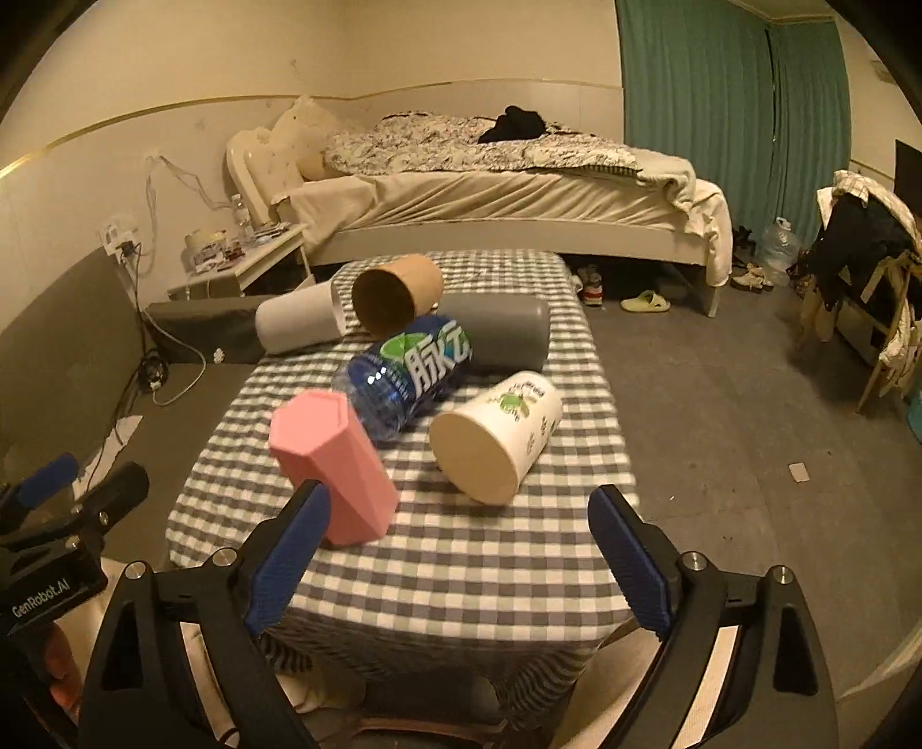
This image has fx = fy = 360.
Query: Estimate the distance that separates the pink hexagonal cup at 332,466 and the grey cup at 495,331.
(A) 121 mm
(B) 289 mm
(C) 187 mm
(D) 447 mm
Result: C
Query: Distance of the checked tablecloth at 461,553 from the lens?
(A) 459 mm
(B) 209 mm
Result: B
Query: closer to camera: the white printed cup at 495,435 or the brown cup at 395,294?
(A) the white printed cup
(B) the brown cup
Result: A
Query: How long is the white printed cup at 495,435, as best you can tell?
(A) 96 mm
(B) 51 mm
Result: A
